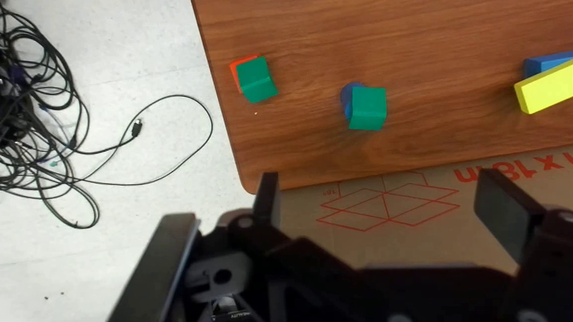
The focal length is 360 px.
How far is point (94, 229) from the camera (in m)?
1.387
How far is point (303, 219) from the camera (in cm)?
42.6
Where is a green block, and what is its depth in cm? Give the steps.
Pixel: (259, 89)
Edges: (248, 61), (263, 99)
Size in pixels = sqrt((263 - 248)^2 + (99 - 61)^2) = 41 px
True size: about 4.0 cm
Distance from the camera = focal length * true size / size in pixels = 360 * 4.0 / 41 = 35.1 cm
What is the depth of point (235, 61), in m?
0.387
